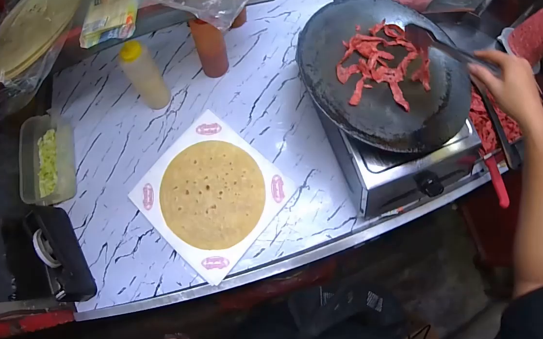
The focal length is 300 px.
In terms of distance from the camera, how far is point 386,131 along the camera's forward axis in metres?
0.44

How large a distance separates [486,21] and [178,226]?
120.0 centimetres

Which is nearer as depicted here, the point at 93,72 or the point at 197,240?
the point at 197,240

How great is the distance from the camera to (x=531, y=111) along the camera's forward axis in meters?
0.27

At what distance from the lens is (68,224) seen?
21.30 inches

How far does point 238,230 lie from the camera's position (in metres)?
0.55

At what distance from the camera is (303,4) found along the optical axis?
0.70 m

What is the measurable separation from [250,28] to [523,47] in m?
0.66

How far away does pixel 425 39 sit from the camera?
0.42 m

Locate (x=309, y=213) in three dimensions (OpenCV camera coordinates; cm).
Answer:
(7.1, 8.4, 56.5)

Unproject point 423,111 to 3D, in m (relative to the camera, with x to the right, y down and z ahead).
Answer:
(0.260, -0.099, 0.459)

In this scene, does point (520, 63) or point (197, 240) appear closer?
point (520, 63)

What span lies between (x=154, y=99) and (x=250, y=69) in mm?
223

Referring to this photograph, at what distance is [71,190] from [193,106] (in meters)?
0.35

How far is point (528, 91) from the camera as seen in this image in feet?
0.91

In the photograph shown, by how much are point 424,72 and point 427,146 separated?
14.4 centimetres

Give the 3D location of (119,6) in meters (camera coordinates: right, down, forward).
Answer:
(-0.239, -0.231, 0.354)

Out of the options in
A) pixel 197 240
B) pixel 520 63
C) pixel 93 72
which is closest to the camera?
pixel 520 63

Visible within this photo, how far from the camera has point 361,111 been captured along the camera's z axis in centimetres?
45.4

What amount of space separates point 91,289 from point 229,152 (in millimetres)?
429

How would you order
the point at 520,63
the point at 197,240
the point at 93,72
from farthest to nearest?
the point at 93,72 → the point at 197,240 → the point at 520,63

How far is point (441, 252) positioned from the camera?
1.51 m
